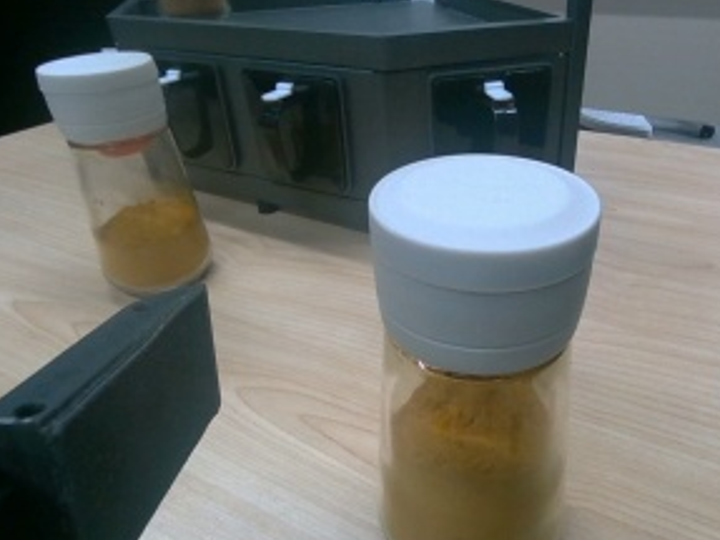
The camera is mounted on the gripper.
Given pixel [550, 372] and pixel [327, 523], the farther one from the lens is pixel [327, 523].
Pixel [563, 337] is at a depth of 0.135 m.
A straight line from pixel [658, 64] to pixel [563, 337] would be 1.554 m long.
